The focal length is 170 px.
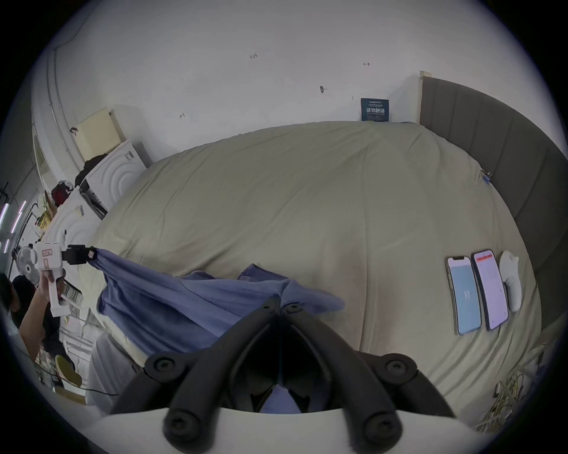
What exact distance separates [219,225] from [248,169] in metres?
0.242

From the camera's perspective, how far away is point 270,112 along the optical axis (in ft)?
2.861

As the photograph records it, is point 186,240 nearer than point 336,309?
No

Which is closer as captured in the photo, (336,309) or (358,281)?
(336,309)

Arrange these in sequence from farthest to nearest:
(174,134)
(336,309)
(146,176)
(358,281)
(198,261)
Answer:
(174,134) > (146,176) > (198,261) > (358,281) > (336,309)

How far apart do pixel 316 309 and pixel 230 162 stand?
1.957 ft

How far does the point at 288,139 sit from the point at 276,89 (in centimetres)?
44.5

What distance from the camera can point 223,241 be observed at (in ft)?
1.126

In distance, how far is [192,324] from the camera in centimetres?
22.1

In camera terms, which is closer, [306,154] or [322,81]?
[306,154]

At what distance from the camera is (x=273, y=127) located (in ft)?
2.864

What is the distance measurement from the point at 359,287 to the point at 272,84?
1.060m

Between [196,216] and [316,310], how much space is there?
0.382 meters

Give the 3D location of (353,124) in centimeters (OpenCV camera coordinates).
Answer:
(33.3, -49.4, 67.0)

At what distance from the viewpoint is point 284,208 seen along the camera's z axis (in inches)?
14.44

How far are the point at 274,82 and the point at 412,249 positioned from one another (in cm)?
103.3

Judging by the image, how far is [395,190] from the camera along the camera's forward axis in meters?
0.334

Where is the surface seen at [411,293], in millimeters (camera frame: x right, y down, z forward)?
(199, 103, 200)

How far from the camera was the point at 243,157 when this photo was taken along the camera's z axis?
614 millimetres

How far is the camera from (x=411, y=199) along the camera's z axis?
30.8 cm

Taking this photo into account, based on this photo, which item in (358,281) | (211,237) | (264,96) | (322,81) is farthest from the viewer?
(264,96)

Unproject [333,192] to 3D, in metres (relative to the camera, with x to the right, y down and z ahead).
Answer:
(0.113, -0.079, 0.369)

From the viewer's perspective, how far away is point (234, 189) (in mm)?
462
